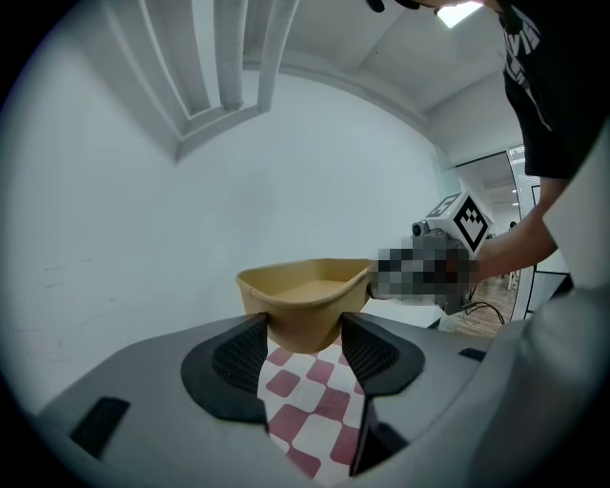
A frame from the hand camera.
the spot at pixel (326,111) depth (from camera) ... 34.9 inches
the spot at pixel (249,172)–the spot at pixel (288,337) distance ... 33.8 inches
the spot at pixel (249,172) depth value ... 29.0 inches
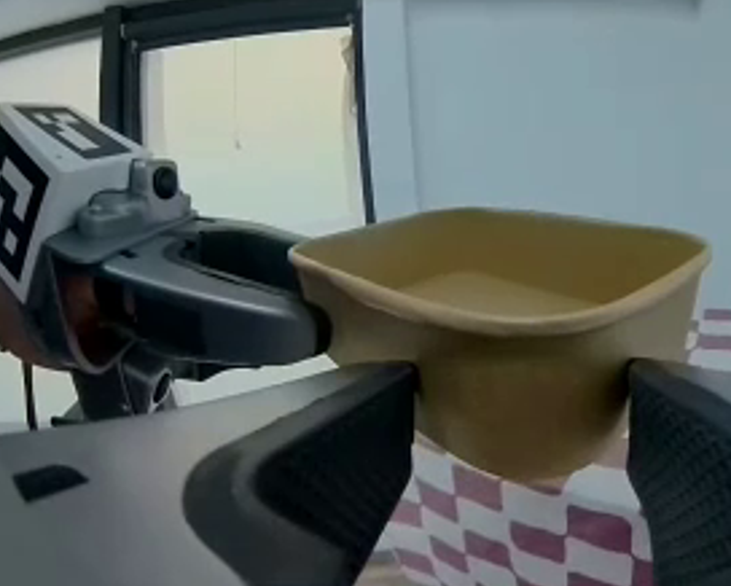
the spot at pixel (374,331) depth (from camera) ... 4.8 inches
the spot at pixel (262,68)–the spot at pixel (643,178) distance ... 50.0 inches
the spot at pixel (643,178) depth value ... 37.0 inches
